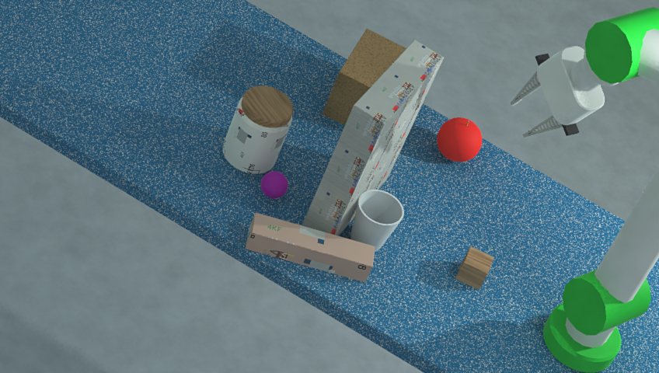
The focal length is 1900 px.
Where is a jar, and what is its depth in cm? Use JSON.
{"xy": [258, 130], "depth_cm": 292.8}
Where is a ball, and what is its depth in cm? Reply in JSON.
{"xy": [274, 184], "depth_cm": 294.9}
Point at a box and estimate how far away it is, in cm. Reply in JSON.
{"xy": [373, 138], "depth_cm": 277.9}
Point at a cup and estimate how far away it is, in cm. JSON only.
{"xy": [376, 217], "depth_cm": 297.9}
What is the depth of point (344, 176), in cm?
284.7
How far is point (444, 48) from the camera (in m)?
4.581
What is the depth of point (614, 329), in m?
2.957
